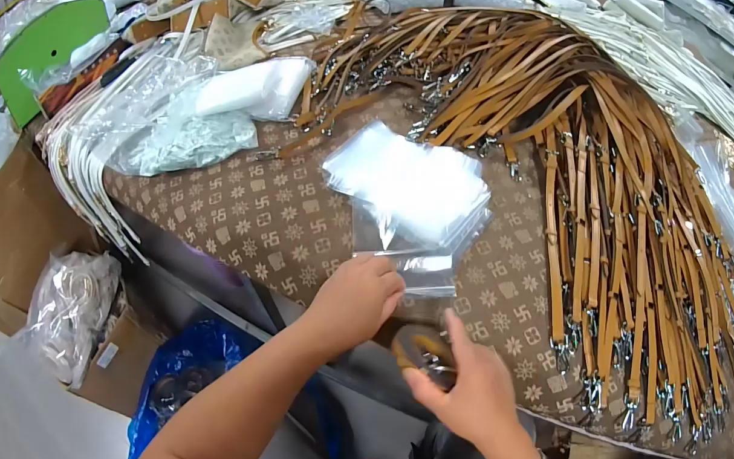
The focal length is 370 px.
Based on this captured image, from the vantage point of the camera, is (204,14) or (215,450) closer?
(215,450)

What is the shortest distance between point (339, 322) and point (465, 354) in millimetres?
122

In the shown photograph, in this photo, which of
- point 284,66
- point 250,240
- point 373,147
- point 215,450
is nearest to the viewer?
point 215,450

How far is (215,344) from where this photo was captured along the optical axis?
3.251 ft

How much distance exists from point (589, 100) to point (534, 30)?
0.189m

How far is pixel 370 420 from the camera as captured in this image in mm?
1008

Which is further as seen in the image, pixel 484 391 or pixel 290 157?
pixel 290 157

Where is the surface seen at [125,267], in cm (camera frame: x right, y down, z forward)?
(-78.2, 9.1, 101.2)

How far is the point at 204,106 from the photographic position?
0.562 metres

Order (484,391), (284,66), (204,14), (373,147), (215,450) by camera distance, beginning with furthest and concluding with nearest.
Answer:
1. (204,14)
2. (284,66)
3. (373,147)
4. (484,391)
5. (215,450)

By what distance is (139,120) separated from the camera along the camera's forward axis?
1.984ft

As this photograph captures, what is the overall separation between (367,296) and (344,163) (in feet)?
0.790

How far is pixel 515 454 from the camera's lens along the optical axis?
27.3 centimetres

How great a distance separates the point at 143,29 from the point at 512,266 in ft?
3.675

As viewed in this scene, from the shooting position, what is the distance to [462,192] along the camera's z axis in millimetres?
478

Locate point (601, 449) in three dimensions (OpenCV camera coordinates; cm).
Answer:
(57.5, 53.9, 67.0)

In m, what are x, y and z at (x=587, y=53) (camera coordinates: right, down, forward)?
(0.433, -0.386, 0.614)

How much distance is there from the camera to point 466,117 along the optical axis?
592mm

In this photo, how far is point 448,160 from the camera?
51.3 cm

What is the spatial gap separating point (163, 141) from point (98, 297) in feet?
1.524

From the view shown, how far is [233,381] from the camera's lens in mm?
290

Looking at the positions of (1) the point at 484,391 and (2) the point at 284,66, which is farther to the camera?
(2) the point at 284,66

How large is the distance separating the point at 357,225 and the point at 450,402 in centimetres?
25.9
